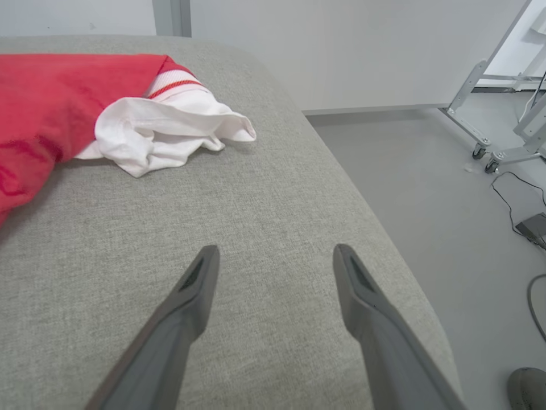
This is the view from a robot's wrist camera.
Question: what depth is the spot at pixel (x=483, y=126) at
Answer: 48.0 inches

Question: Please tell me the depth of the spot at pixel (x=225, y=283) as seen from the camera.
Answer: 6.4 inches

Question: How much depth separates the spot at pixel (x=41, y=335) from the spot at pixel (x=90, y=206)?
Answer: 1.7 inches

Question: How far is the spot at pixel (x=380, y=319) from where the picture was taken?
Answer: 2.9 inches

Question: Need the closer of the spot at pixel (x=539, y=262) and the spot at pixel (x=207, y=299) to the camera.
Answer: the spot at pixel (x=207, y=299)

